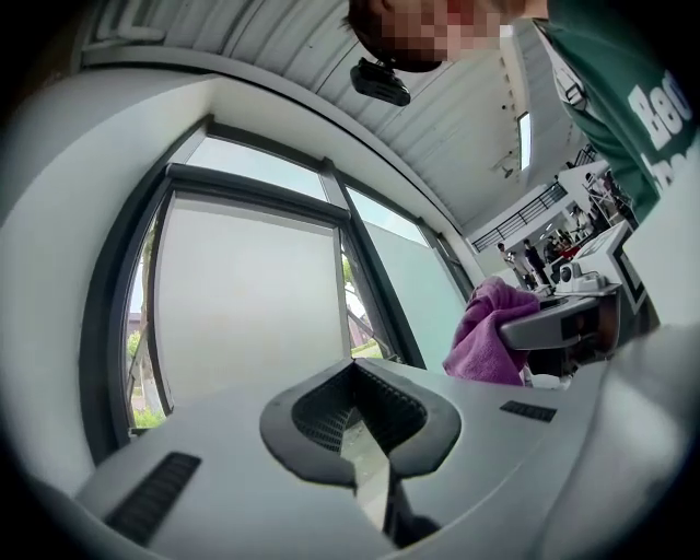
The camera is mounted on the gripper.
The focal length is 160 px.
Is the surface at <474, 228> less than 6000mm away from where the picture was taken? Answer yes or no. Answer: yes
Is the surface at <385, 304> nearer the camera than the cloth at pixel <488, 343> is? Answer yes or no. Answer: no
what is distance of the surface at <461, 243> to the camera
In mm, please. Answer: 2606mm
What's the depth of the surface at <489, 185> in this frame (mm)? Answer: 2330mm
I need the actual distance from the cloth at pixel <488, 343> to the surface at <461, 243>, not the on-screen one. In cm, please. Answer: 316.6cm
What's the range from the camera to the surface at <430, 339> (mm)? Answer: 995mm
